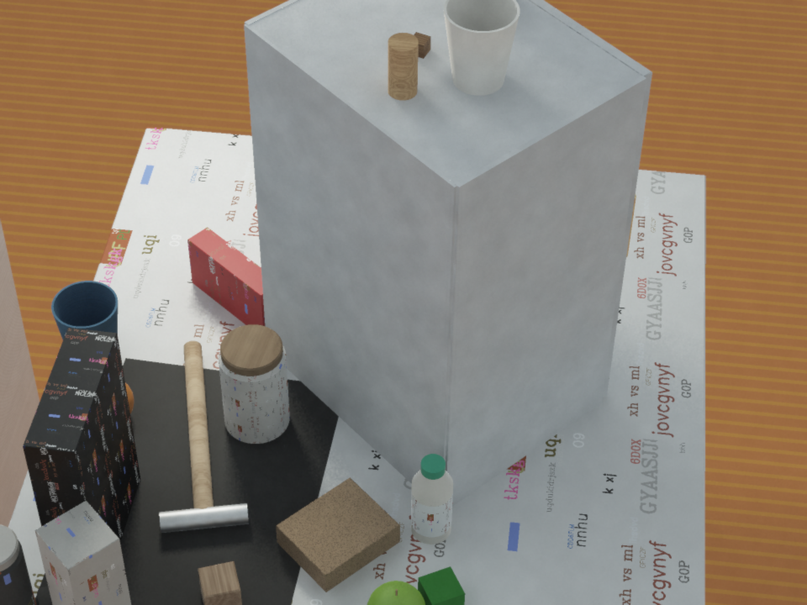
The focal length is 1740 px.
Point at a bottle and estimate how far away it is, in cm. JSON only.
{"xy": [431, 501], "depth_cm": 212.9}
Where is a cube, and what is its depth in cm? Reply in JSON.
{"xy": [219, 585], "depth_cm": 209.3}
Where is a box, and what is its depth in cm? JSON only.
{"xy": [338, 534], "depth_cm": 215.6}
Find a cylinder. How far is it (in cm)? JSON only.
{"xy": [403, 66], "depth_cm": 189.2}
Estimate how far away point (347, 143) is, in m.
1.961
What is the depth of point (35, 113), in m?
4.096
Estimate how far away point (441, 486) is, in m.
2.124
